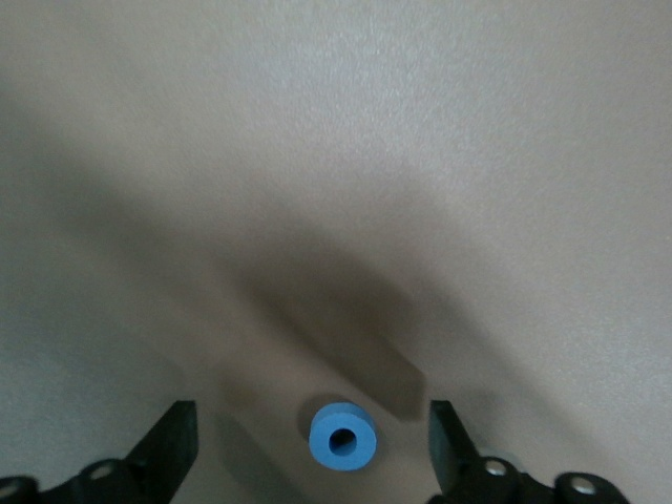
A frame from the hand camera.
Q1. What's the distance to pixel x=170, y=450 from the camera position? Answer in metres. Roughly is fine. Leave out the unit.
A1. 0.13

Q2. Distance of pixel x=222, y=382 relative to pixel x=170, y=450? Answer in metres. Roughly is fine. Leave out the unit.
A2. 0.03

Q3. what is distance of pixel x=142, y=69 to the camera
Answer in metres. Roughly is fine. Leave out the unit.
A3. 0.13

